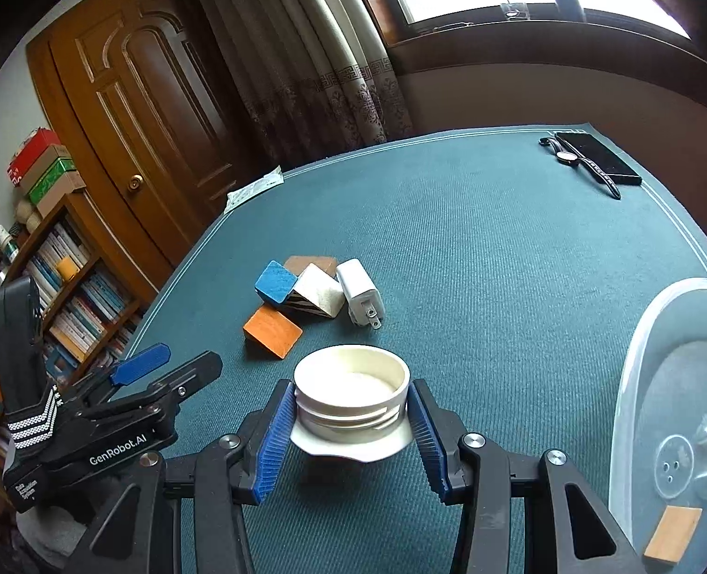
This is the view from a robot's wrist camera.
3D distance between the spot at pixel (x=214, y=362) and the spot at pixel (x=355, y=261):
5.0 inches
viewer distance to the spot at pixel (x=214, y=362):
6.3 inches
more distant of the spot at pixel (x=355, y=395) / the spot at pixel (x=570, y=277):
the spot at pixel (x=570, y=277)
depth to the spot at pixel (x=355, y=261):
8.9 inches
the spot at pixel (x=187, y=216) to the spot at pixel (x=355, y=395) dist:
49.2 inches
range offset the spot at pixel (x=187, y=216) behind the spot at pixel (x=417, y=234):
31.4 inches
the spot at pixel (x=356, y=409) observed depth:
3.7 inches
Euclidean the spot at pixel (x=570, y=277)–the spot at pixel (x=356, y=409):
7.3 inches
